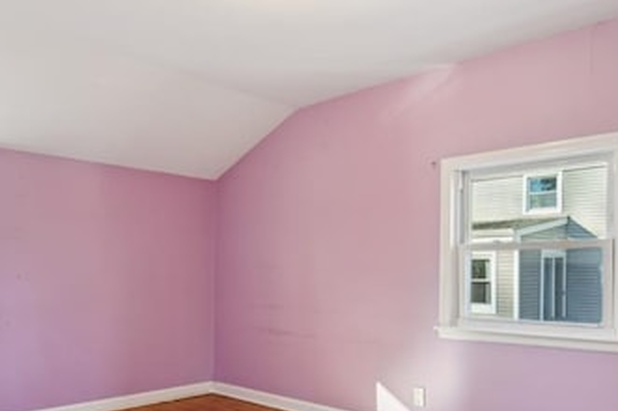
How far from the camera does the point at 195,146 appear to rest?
203 inches

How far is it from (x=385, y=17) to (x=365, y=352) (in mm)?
2415

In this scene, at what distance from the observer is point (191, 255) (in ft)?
18.1

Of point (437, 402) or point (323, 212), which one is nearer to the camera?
point (437, 402)

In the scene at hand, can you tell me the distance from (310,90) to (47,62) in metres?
1.91

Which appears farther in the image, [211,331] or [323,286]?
[211,331]

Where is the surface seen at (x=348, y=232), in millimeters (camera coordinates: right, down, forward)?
(320, 235, 4499)

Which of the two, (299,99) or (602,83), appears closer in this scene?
(602,83)

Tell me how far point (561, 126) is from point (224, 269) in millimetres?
3387

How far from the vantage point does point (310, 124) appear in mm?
4930

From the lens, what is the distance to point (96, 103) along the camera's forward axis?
14.0 feet

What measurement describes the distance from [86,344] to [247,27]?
9.82 feet

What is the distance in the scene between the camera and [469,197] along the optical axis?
390 cm

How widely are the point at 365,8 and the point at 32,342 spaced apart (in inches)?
140

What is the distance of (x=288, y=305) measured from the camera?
488 cm

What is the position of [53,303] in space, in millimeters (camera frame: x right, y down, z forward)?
(-2123, 824, 4515)

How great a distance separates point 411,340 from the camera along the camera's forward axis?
397cm

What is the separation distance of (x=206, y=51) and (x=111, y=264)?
7.13 feet

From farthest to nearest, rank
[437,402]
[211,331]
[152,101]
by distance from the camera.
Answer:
1. [211,331]
2. [152,101]
3. [437,402]

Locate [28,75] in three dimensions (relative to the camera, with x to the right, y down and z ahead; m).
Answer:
(-1.87, -0.84, 3.83)

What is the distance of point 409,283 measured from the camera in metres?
4.04

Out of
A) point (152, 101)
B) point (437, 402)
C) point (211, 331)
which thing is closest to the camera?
point (437, 402)

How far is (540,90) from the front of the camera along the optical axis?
3.55 meters
